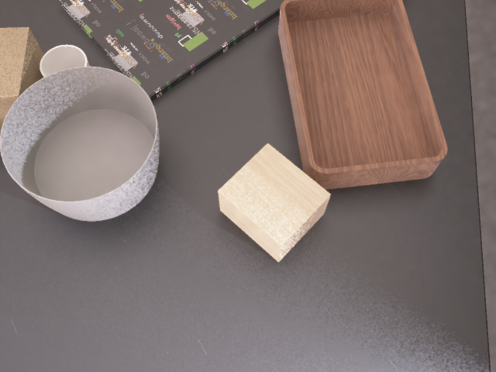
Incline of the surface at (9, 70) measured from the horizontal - 0°
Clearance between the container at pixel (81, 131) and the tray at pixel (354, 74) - 129 mm
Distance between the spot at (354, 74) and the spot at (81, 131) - 277 mm
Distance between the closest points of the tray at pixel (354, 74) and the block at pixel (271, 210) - 12 mm
